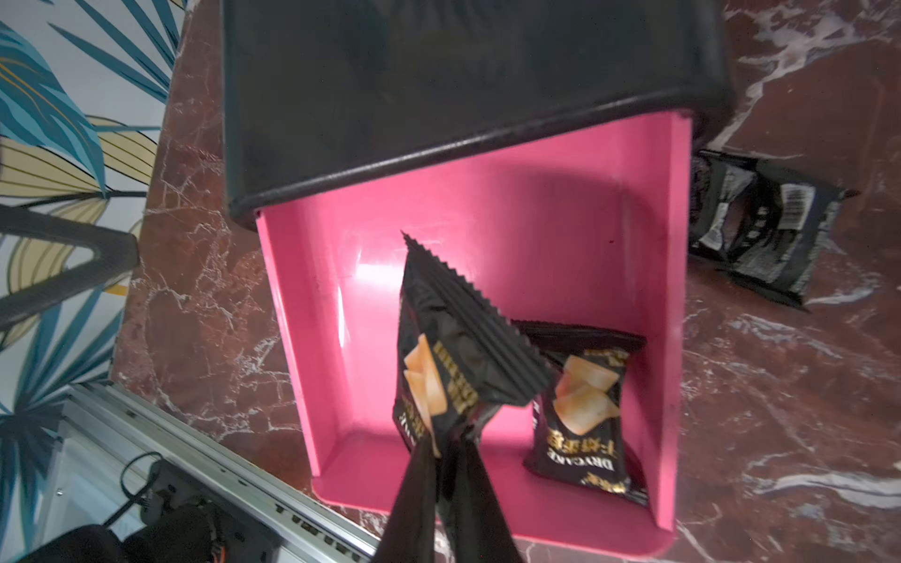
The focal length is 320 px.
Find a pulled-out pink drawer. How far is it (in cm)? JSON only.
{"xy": [555, 217], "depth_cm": 13.9}
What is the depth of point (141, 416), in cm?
43.1
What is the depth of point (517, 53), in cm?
9.2
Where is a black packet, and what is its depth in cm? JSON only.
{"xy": [577, 454], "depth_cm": 13.8}
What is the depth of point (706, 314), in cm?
22.8
